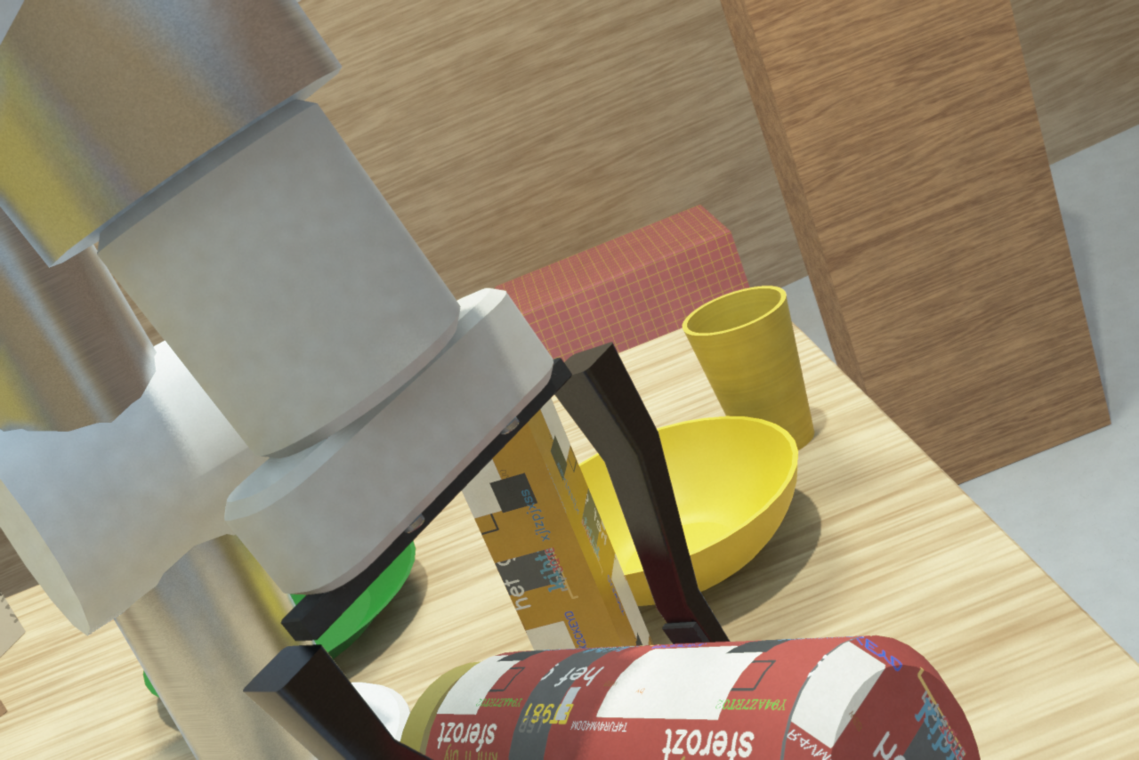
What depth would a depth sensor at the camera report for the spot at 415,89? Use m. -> 3.36
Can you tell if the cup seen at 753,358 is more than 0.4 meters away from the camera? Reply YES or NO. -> YES
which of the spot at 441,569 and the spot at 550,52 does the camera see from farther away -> spot at 550,52
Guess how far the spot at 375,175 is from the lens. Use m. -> 3.39
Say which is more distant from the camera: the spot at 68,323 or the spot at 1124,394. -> spot at 1124,394
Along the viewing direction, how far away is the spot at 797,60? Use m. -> 2.12
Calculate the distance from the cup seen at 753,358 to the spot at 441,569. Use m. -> 0.24
